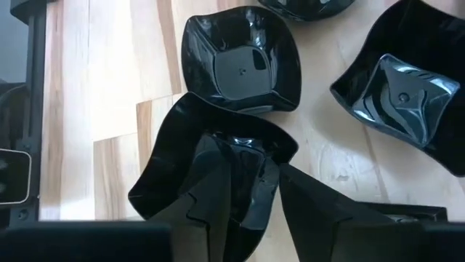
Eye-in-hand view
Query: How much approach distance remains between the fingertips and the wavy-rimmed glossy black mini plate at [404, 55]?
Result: 0.07 m
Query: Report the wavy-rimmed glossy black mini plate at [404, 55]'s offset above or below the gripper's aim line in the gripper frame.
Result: 0.05 m up
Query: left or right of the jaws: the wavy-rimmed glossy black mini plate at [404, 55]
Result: right
